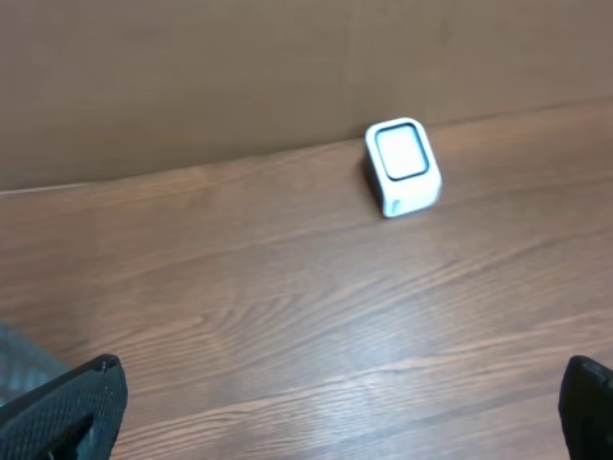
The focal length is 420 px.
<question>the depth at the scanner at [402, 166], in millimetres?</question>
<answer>600 millimetres</answer>
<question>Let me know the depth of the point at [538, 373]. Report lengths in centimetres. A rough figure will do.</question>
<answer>52 centimetres</answer>
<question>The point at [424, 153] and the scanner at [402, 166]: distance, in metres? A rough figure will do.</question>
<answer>0.04 metres</answer>
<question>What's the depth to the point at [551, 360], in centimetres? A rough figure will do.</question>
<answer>53 centimetres</answer>
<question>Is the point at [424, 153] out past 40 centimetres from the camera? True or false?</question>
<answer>true</answer>
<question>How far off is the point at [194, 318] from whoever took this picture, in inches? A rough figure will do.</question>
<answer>22 inches</answer>
